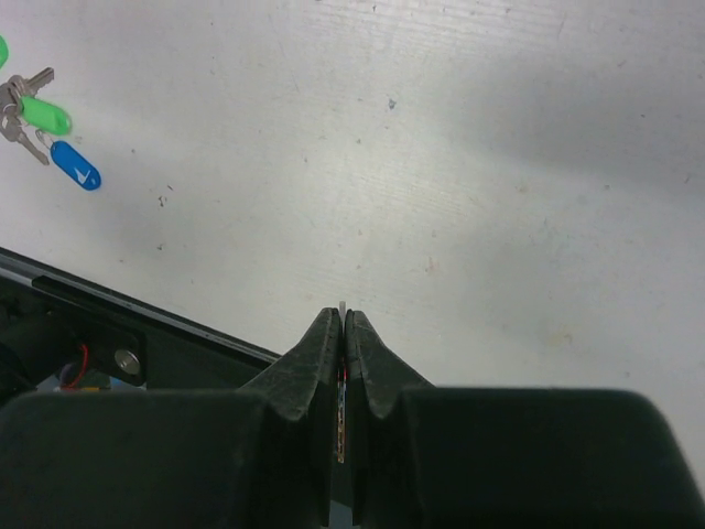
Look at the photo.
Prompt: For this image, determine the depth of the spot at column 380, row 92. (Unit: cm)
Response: 25.8 centimeters

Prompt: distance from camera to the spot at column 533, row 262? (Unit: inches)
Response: 10.8 inches

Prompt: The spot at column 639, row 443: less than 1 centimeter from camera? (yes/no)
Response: no

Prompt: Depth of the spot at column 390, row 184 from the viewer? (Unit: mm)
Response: 280 millimeters

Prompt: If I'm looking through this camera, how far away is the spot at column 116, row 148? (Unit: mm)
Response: 335 millimeters

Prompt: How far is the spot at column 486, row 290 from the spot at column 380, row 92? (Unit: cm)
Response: 14.5 centimeters

